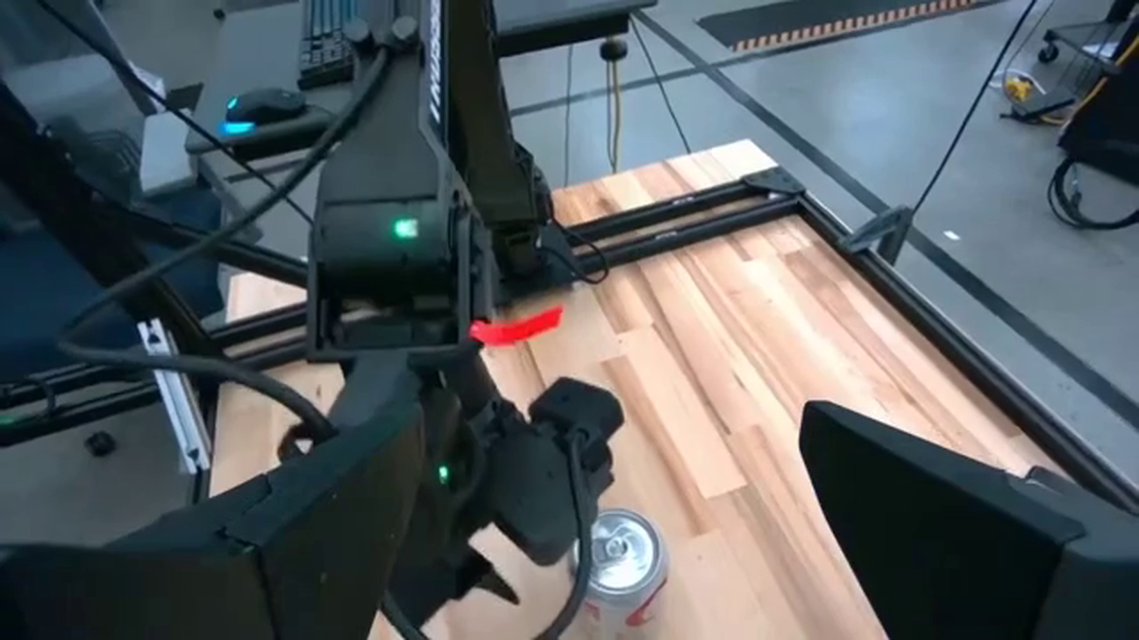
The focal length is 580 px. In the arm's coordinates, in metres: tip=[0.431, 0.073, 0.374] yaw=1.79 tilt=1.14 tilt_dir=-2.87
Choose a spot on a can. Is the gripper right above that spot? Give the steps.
Can: pixel (618, 614)
Spot straight below the gripper: below the picture
Offset right in the picture ~ -0.008 m
Offset up in the picture ~ 0.058 m
Picture right, in the arm's axes = (cos(yaw), sin(yaw)) = (cos(1.79), sin(1.79)) = (-0.217, 0.976)
Picture up, in the arm's axes = (-sin(yaw), cos(yaw)) = (-0.976, -0.217)
Move = offset right * picture right + offset up * picture up = -0.008 * (-0.217, 0.976) + 0.058 * (-0.976, -0.217) = (-0.055, -0.020) m
New position = tip + move = (0.431, 0.073) + (-0.055, -0.020) = (0.376, 0.053) m
Distance to move = sqrt((-0.055)**2 + (-0.020)**2) = 0.059 m
Lined up (within 0.02 m)? 0.059 >= 0.02, so no
